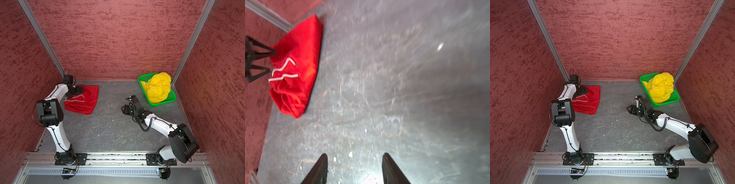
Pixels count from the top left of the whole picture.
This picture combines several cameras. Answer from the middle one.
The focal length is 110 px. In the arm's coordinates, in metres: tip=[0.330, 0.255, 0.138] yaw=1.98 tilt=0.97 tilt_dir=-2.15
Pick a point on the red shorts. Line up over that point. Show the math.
Red shorts: at (298, 67)
Where the gripper would land: (398, 146)
Offset right in the image ≈ -0.317 m
Offset up in the image ≈ 0.234 m
Image right, in the arm's axes = (cos(yaw), sin(yaw)) = (cos(1.98), sin(1.98)) = (-0.398, 0.917)
Image up, in the arm's axes = (-sin(yaw), cos(yaw)) = (-0.917, -0.398)
Move = offset right × image right + offset up × image up = -0.317 × (-0.398, 0.917) + 0.234 × (-0.917, -0.398) = (-0.088, -0.384) m
Goal = tip + move = (0.330, 0.255) + (-0.088, -0.384) = (0.242, -0.129) m
Length of the move = √((-0.088)² + (-0.384)²) = 0.394 m
Lined up before the move (within 0.02 m)? 0.394 ≥ 0.02, so no
